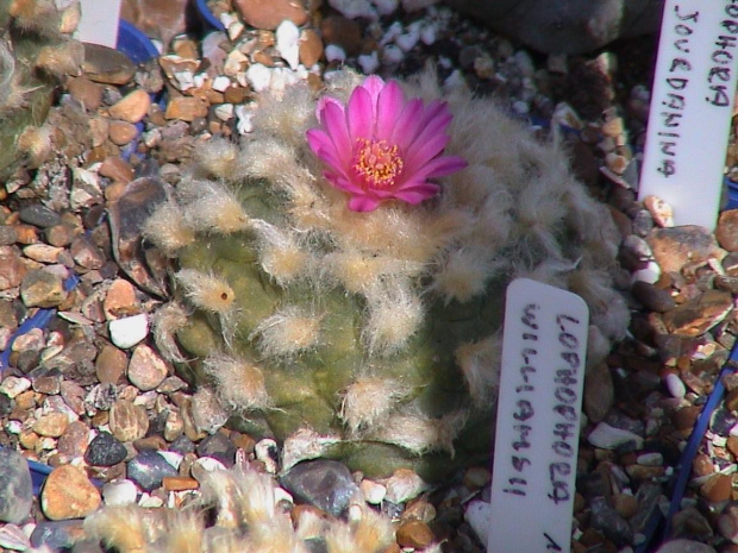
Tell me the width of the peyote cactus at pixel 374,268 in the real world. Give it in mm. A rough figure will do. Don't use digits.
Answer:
seventy-nine millimetres
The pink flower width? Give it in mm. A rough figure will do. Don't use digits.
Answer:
twenty-seven millimetres
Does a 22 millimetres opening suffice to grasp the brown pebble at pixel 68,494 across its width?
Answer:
yes
